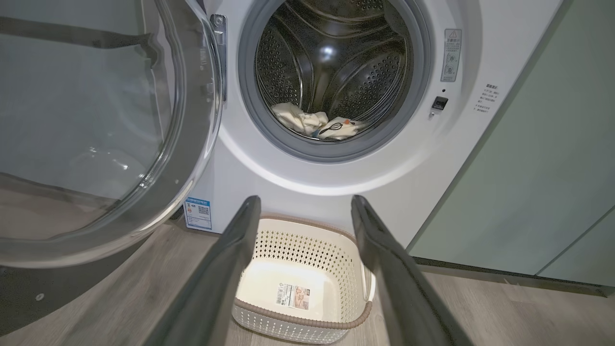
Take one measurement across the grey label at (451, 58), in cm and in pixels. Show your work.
Actual span ≈ 8.0 cm
Endpoints: (449, 82), (454, 28)
Span in pixels = √((454 − 449)² + (82 − 28)²) = 54 px
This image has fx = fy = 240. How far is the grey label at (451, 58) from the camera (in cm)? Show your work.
Depth = focal length × actual span / span in pixels = 240 × 8.0 / 54 = 35.6 cm
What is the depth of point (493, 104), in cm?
38.8
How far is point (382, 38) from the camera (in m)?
0.630
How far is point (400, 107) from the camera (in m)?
0.427
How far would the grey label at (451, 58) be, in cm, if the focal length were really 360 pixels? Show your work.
Depth = focal length × actual span / span in pixels = 360 × 8.0 / 54 = 53.3 cm
